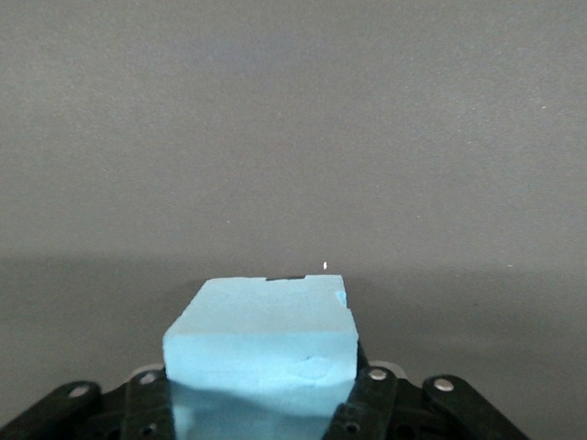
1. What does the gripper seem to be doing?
It seems to be gripping or holding a light blue block between its fingers.
2. The spot at (177, 298) is how far from the camera? I need it in cm. Format: JSON
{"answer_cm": 17.9}
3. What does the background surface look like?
A plain grey surface
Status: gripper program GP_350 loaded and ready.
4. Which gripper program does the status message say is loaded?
The loaded gripper program is GP_350.
5. The spot at (309, 289) vs the blue block at (261, 344): is the first one nearer the camera? Format: JSON
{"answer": false}
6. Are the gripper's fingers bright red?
No, the gripper's fingers are black.
